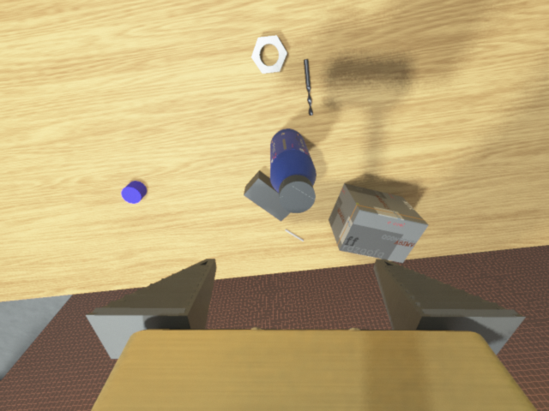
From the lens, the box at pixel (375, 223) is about 12.0 inches away.
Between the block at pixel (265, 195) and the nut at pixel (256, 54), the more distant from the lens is the block.
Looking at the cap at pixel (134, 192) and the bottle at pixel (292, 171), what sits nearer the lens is the bottle.
